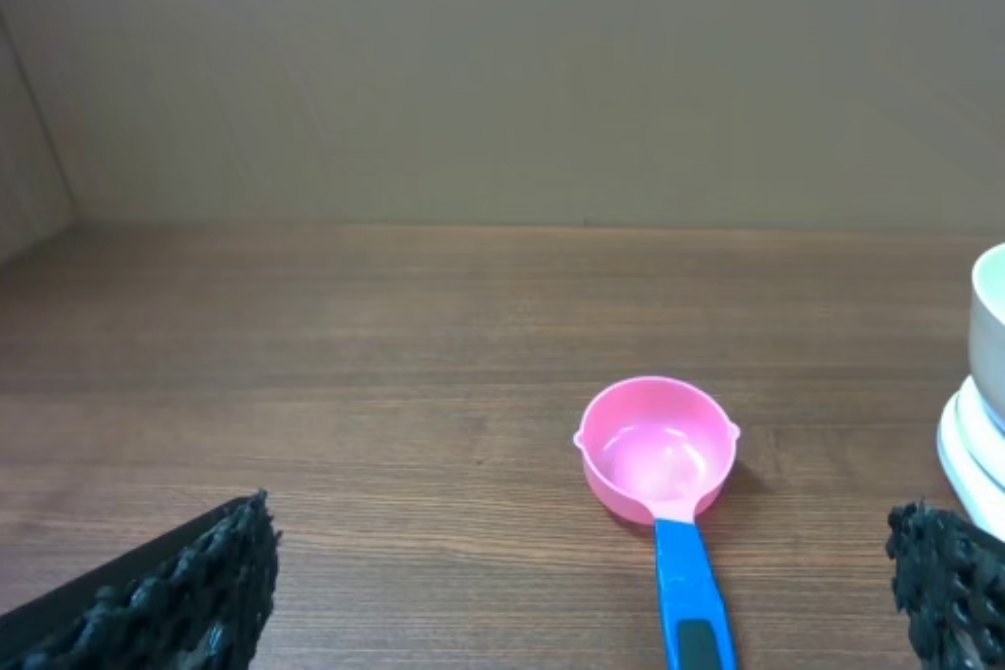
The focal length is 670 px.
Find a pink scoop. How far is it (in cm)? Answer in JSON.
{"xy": [656, 434], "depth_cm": 35.3}
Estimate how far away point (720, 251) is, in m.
0.576
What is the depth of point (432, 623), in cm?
27.0
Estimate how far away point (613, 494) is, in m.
0.308
